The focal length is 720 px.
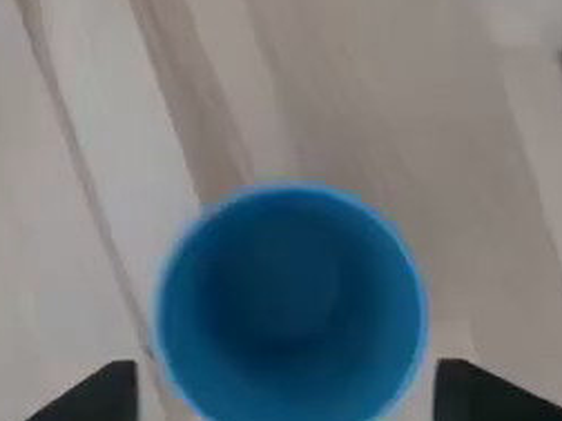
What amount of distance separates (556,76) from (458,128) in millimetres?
47

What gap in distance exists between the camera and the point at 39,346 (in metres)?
0.319

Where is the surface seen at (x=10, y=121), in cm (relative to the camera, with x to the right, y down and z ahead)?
(-12.1, -4.0, 31.8)

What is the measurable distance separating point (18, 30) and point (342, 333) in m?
0.195

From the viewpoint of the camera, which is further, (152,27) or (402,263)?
(152,27)

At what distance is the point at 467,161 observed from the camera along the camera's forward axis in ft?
1.071

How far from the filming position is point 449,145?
32.6 centimetres

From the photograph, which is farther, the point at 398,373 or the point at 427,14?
the point at 427,14

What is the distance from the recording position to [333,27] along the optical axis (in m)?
0.324

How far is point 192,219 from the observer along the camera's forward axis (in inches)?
12.66

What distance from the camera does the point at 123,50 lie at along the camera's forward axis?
32.0cm

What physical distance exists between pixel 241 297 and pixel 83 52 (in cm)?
12.9

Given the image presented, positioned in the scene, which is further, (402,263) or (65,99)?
(65,99)

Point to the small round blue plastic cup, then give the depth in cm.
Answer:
(288, 315), 32.3 cm

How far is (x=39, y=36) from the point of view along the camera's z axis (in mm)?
318

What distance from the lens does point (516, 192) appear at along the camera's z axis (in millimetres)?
327

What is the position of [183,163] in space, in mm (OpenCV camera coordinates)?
(-44, -20, 321)

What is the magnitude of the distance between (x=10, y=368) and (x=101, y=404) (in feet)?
0.854
